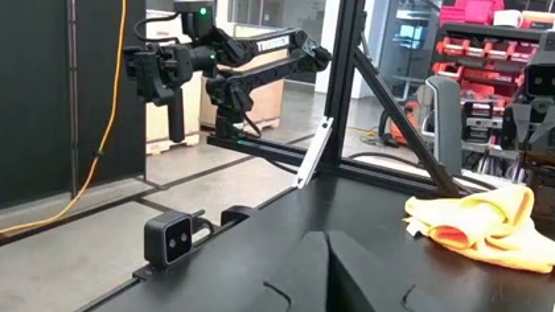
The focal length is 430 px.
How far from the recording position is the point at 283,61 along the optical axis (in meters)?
0.853

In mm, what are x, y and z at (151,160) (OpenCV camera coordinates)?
(-997, 40, 3381)

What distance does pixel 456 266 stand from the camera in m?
0.508

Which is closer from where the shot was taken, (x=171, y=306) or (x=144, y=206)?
(x=171, y=306)

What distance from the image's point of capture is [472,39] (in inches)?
91.70

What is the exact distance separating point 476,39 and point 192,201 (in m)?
1.887

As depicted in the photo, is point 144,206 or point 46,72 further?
point 144,206

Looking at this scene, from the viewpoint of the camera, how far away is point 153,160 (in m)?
3.390

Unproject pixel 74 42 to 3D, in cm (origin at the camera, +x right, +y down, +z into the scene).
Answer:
(-109.0, -60.5, 232.0)

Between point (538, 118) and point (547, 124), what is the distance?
0.088ft

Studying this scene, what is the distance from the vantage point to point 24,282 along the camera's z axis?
70.36 inches

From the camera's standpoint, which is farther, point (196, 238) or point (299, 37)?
point (299, 37)

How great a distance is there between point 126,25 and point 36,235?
127.4 cm

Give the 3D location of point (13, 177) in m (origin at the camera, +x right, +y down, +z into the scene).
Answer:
(-1.367, 0.114, 2.203)

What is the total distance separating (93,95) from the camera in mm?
2475

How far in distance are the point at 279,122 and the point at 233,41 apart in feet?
12.576

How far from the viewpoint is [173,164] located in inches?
131.29

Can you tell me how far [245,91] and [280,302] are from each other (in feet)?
2.780

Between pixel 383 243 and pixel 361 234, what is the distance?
3.3 centimetres

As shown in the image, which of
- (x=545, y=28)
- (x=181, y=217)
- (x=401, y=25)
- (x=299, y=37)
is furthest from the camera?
(x=401, y=25)

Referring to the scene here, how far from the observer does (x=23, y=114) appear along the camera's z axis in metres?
2.178

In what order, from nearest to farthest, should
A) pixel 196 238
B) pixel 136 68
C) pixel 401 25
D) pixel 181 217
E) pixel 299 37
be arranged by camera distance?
pixel 181 217, pixel 196 238, pixel 136 68, pixel 299 37, pixel 401 25

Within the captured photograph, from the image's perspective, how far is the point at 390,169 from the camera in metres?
0.809
